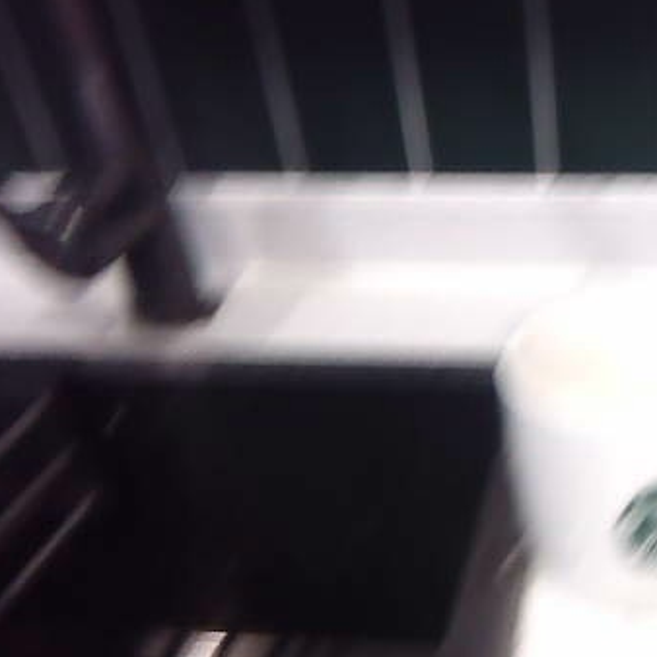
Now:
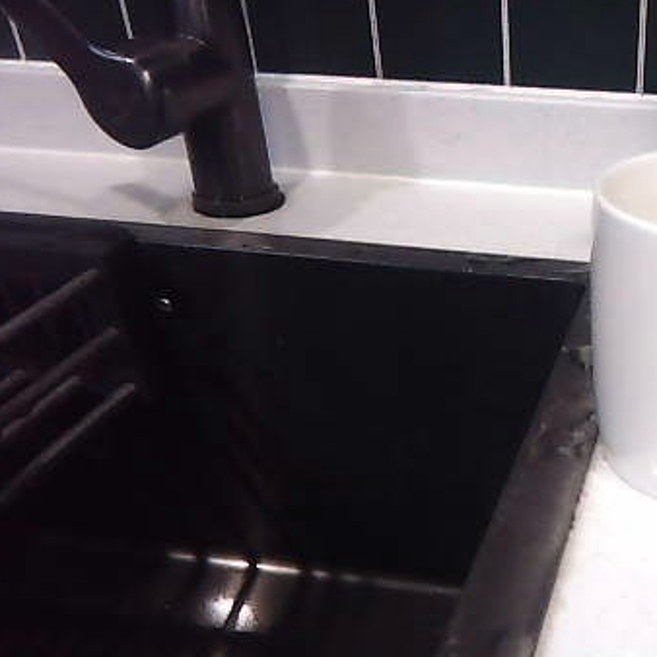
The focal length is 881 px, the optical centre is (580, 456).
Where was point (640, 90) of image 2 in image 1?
[555, 169]
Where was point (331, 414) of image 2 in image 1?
[285, 508]
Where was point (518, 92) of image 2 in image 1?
[436, 179]
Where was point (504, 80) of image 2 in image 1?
[422, 167]
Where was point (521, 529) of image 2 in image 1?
out of view
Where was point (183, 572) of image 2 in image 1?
out of view
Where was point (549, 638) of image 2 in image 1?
out of view
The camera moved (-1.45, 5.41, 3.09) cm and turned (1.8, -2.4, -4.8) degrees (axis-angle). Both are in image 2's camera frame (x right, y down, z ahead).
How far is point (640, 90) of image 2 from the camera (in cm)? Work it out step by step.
Match in image 1: (555, 169)
Lens distortion: small
Corrected for the turn = (555, 169) rotated by (-1.8, 2.4, 4.8) degrees = (615, 200)
Parallax in y = 200 - 90 = 110 px
Pixels from centre = 200 - 456 = -256 px
Depth = (focal length · move down - pixels from centre · move ahead) / parallax = (881 · 5.41 - (-256) · 3.09) / 110 = (4766.21 - (-791.04)) / 110 = 5557.25 / 110 = 50.5 cm
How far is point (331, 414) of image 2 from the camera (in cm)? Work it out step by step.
Match in image 1: (285, 508)
Lens distortion: small
Corrected for the turn = (285, 508) rotated by (-1.8, 2.4, 4.8) degrees = (321, 512)
Parallax in y = 512 - 414 = 98 px
Pixels from centre = 512 - 456 = 56 px
Depth = (focal length · move down - pixels from centre · move ahead) / parallax = (881 · 5.41 - 56 · 3.09) / 98 = (4766.21 - 173.04) / 98 = 4593.17 / 98 = 46.9 cm
